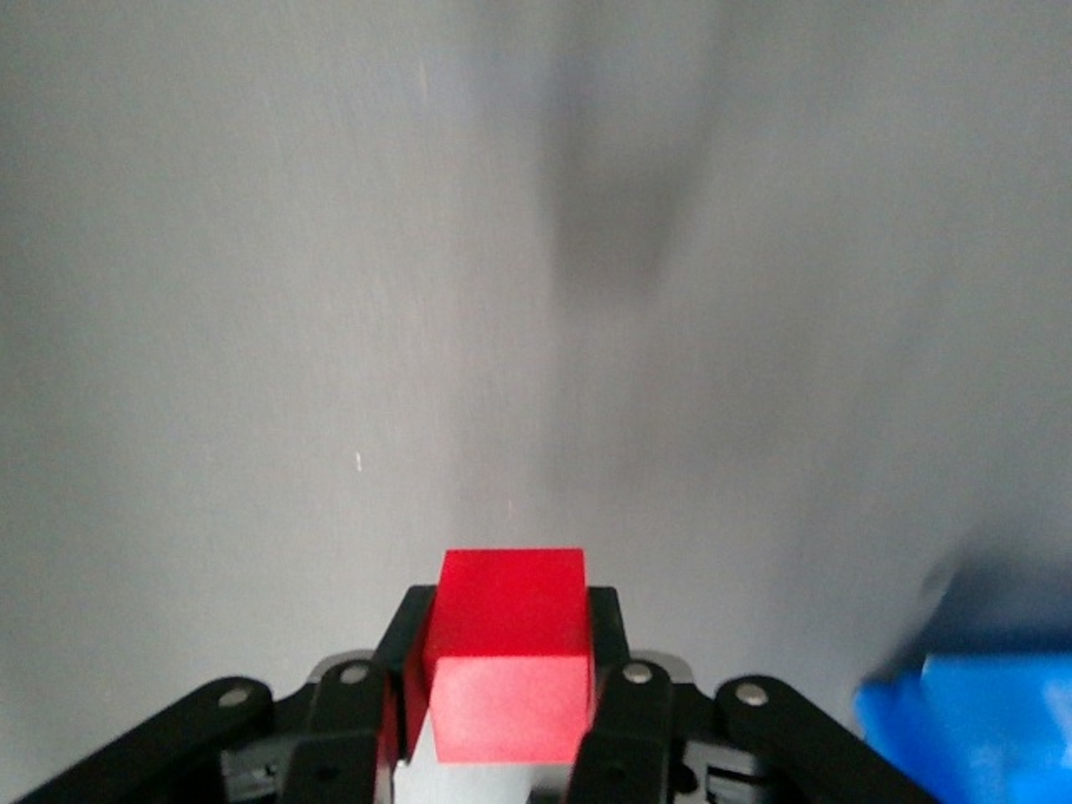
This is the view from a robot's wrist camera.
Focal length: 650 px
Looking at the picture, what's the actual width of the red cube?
Around 0.032 m, I'd say.

